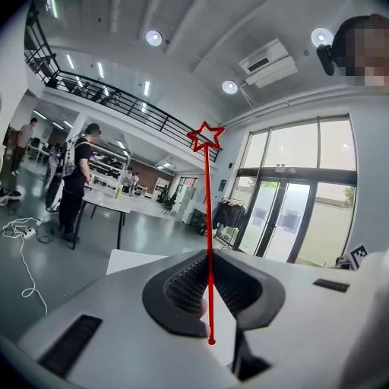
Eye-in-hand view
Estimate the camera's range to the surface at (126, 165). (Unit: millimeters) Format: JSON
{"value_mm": 3537}
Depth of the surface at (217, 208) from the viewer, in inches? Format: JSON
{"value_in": 140.3}
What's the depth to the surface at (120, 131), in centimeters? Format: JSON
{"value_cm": 360.2}
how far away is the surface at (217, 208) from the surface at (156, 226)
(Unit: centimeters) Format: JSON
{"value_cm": 193.2}
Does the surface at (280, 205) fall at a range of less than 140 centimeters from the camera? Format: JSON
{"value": false}
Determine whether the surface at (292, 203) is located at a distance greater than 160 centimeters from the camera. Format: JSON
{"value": true}
